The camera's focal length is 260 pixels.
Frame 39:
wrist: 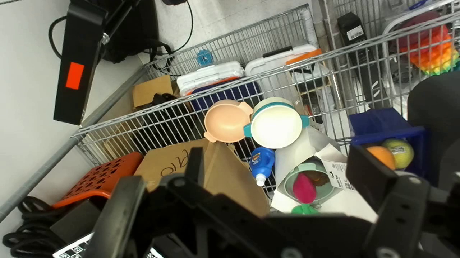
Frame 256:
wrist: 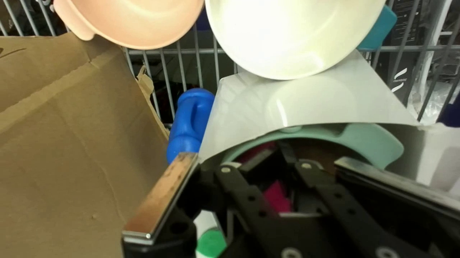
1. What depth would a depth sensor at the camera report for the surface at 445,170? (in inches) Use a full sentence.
The surface at 445,170 has a depth from the camera of 5.9 inches.
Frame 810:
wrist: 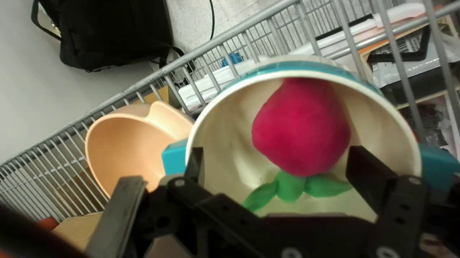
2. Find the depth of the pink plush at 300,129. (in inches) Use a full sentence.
Judging by eye, the pink plush at 300,129 is 6.0 inches from the camera.
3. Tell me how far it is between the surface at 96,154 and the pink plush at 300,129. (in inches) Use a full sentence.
The Euclidean distance from the surface at 96,154 to the pink plush at 300,129 measures 7.3 inches.
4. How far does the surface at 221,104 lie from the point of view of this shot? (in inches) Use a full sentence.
The camera is separated from the surface at 221,104 by 6.3 inches.
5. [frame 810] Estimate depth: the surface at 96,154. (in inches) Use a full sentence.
The camera sees the surface at 96,154 at a depth of 9.4 inches.
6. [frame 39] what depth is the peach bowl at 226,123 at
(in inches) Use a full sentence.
Along the camera's viewing axis, the peach bowl at 226,123 is 28.7 inches out.
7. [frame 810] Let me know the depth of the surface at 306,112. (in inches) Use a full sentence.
The surface at 306,112 lies at roughly 5.9 inches from the camera.
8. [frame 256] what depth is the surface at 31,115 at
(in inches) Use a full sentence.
Measured from the camera, the surface at 31,115 is 7.3 inches away.
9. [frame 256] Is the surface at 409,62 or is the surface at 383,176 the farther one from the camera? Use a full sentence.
Comparing the surface at 383,176 and the surface at 409,62, the more distant object is the surface at 409,62.
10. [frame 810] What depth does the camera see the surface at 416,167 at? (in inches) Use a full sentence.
The distance between the lens and the surface at 416,167 is 4.9 inches.
